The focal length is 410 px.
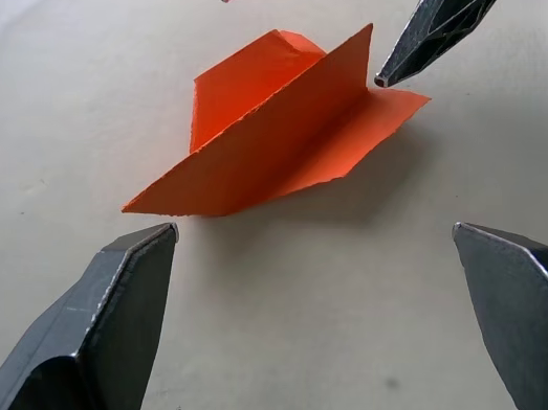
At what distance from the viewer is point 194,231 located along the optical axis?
16.2cm

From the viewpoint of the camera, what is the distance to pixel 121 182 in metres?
0.172

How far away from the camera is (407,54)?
0.417 feet

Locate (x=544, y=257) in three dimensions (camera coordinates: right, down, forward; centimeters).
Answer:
(4.8, 0.9, 7.1)

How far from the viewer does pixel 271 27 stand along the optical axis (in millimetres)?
237

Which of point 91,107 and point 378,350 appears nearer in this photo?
point 378,350

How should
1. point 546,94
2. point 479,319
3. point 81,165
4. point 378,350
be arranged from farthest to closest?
point 546,94 → point 81,165 → point 378,350 → point 479,319

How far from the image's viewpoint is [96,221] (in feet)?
0.530

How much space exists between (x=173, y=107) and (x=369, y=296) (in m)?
0.124

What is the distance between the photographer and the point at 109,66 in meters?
0.210

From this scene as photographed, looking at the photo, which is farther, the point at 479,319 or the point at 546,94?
the point at 546,94

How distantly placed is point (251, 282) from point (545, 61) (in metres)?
0.219

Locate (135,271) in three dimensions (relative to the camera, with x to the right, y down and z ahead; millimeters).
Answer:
(-24, 12, 73)

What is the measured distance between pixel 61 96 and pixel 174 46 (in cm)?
6.3

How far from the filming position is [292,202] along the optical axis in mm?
173

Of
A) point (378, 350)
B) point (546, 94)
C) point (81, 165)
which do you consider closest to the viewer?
point (378, 350)

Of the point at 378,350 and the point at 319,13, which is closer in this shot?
the point at 378,350

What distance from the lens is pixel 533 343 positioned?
6.9cm

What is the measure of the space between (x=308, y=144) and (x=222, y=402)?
0.110 meters

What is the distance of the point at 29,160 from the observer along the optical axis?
176 millimetres

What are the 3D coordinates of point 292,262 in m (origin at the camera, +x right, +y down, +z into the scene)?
(0.007, 0.022, 0.158)

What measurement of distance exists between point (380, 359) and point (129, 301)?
10.1 cm
